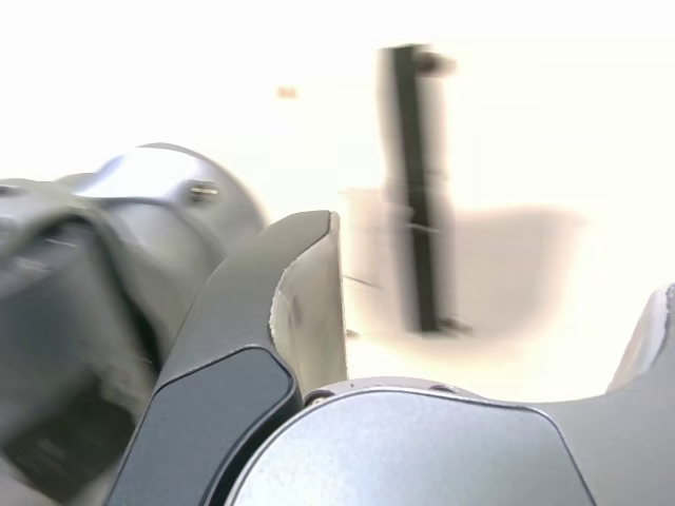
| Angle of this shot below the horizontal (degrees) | 58 deg |
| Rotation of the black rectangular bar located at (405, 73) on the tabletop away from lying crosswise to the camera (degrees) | 80 deg |
